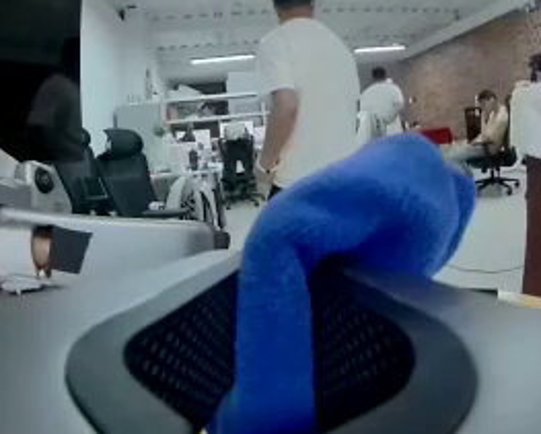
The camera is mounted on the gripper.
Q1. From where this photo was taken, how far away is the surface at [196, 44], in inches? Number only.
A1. 160.8

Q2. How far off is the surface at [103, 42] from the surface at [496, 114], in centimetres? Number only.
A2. 447.2

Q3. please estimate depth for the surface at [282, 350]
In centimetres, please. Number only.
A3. 9.2

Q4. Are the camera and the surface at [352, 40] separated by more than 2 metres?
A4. Yes.

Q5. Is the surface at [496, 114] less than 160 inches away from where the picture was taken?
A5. Yes.

